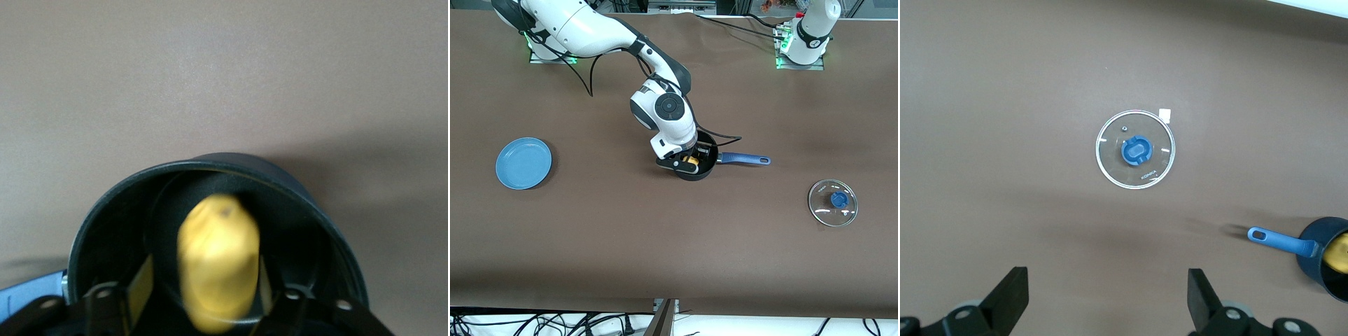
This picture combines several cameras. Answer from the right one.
For the hand to aim right at the lid @ [1136, 149], up or down according to its camera? Use a full sentence. -> In this camera frame, the fingers aim at the lid @ [1136, 149] once they move up.
How far sideways must you move the gripper to be aligned with the lid @ [1136, 149] in cm? Round it. Use a full sentence. -> The lateral move that lines the hand up with the lid @ [1136, 149] is 3 centimetres right.
Ignoring left-right and up-down, how far ahead of the fingers along the tool axis is the lid @ [1136, 149] in cm? Round it. Use a full sentence. -> The lid @ [1136, 149] lies ahead of the gripper tips, along the gripper axis, by 38 centimetres.
